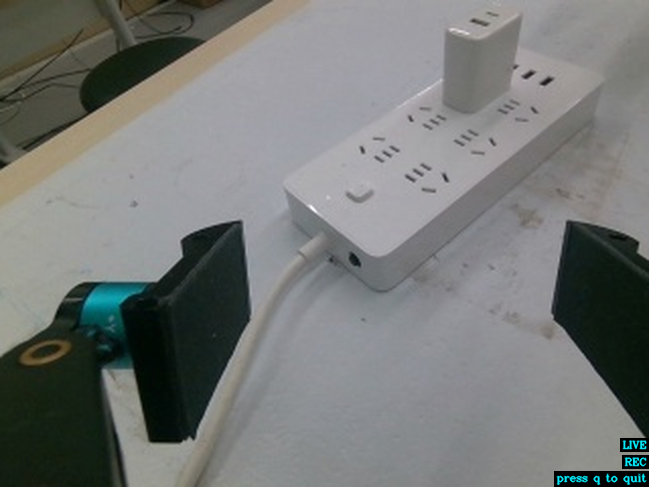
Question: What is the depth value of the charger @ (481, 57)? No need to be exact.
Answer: 25 centimetres

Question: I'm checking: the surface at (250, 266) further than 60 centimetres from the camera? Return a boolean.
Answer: false

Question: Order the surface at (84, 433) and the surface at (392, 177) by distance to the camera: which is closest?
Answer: the surface at (84, 433)

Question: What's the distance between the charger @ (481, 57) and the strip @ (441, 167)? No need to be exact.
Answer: 7 centimetres

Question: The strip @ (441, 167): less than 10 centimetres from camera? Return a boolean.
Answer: false

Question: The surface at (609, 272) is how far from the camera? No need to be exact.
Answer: 8 centimetres

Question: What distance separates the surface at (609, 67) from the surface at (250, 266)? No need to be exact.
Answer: 32 centimetres

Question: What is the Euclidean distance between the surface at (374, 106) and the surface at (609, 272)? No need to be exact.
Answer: 29 centimetres

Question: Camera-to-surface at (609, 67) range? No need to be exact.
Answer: 33 centimetres

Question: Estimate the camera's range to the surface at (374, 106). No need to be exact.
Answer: 35 centimetres

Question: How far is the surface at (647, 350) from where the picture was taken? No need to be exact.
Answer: 7 centimetres

